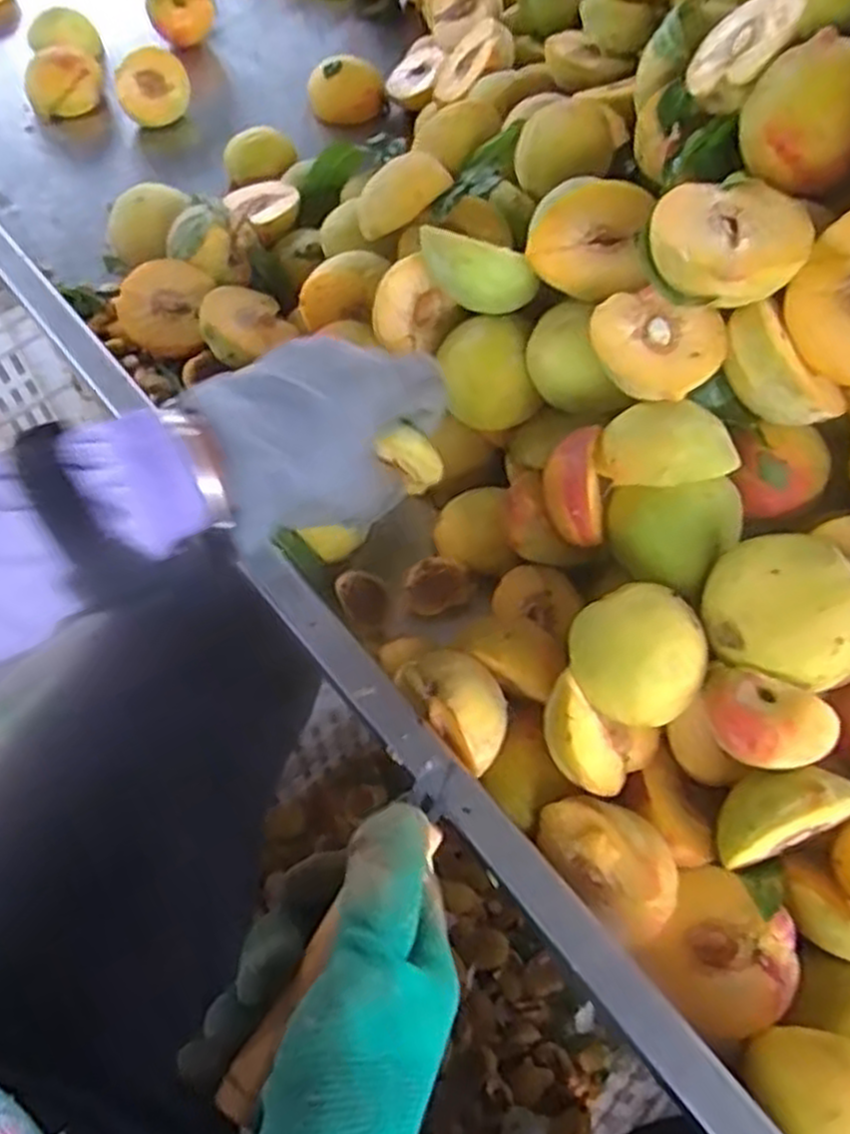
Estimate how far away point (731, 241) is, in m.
0.342
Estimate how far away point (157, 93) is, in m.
0.638
